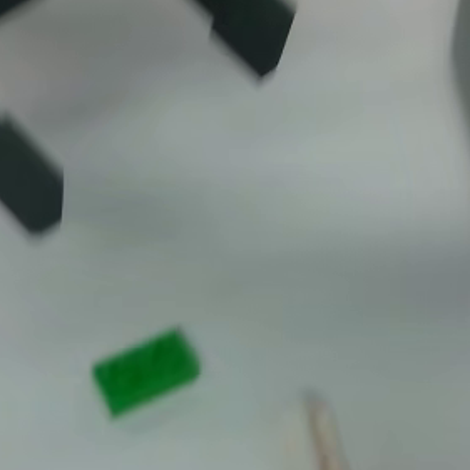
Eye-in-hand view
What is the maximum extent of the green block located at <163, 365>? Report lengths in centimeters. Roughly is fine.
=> 3 cm
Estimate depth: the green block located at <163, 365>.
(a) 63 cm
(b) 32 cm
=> (b)
